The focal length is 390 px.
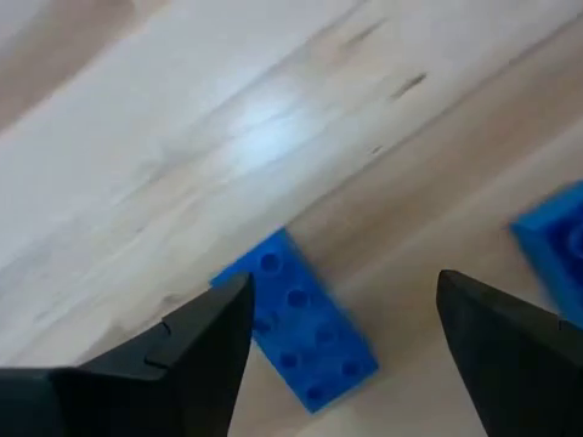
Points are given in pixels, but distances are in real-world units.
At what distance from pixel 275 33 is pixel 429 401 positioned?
16.1 centimetres

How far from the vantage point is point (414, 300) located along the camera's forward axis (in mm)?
157

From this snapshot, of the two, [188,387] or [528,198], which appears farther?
[528,198]

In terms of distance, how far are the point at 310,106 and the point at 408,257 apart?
0.234ft

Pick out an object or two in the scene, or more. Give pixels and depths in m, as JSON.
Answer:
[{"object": "blue brick", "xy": [299, 321], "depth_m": 0.146}]

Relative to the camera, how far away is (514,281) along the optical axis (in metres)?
0.153

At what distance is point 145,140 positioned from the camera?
0.159 metres

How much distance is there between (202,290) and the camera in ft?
0.539

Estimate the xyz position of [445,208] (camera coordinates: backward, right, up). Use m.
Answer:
(-0.152, 0.060, 0.004)

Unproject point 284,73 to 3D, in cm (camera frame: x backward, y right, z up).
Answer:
(-15.2, -0.2, 5.6)

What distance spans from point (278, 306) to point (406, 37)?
0.112 metres

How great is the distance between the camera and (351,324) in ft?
0.525

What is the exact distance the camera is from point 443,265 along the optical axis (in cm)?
15.5

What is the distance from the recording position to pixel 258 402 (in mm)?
168

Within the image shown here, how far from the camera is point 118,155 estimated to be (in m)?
0.161

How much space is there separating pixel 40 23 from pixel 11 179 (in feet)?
0.207

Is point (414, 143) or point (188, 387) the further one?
point (414, 143)
